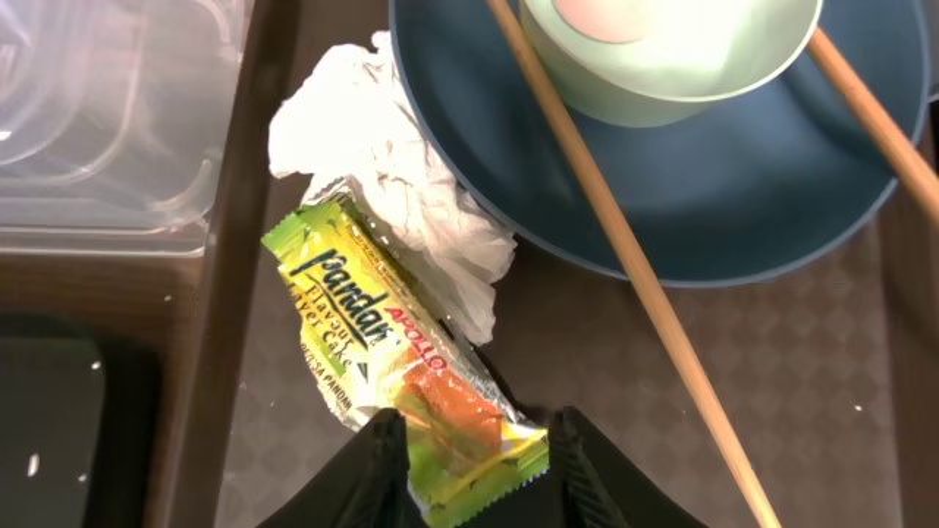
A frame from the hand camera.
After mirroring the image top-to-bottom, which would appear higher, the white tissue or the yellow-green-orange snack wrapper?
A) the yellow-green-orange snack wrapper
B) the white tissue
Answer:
A)
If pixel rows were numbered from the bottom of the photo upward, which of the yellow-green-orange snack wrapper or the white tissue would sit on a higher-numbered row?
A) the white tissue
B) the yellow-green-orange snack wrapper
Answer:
A)
